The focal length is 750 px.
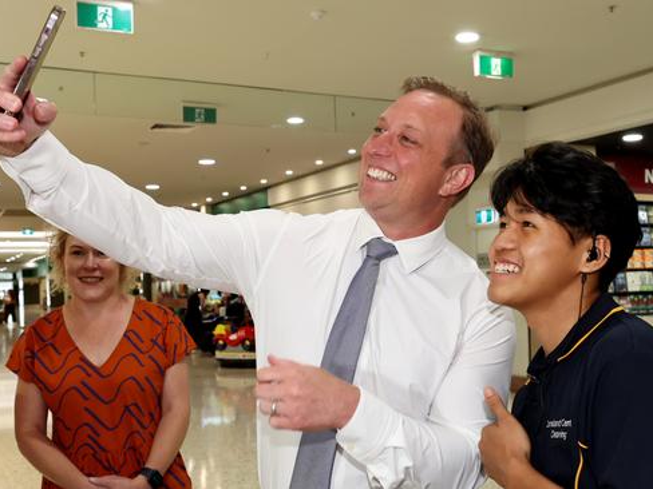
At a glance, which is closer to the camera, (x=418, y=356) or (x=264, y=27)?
(x=418, y=356)

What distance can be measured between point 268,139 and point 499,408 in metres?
8.97

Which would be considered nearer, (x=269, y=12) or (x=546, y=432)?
(x=546, y=432)

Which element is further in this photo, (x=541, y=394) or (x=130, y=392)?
(x=130, y=392)

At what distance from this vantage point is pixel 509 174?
5.33 feet

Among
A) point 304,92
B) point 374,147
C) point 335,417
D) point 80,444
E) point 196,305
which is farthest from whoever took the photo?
point 196,305

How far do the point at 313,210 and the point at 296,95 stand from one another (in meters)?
5.33

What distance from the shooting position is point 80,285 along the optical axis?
2407mm

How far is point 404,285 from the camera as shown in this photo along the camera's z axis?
5.46 feet

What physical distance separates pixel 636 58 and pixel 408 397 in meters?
6.91

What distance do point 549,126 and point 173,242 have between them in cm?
852

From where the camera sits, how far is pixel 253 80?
8017mm

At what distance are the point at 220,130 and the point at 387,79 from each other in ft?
8.39

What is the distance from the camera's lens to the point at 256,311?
1.72m

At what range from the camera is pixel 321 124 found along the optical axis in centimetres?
871

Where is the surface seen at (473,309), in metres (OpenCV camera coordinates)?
(0.32, 0.14, 1.67)

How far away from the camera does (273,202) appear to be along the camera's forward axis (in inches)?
603

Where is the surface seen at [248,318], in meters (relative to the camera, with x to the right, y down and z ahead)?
(-1.35, 1.28, 12.91)

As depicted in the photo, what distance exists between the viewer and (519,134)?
9.62 metres

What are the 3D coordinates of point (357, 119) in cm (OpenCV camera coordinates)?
(37, -147, 883)

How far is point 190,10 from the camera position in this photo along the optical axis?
578 centimetres

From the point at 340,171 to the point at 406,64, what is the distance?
5.31m

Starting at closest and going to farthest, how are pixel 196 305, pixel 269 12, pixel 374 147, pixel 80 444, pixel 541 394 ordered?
1. pixel 541 394
2. pixel 374 147
3. pixel 80 444
4. pixel 269 12
5. pixel 196 305
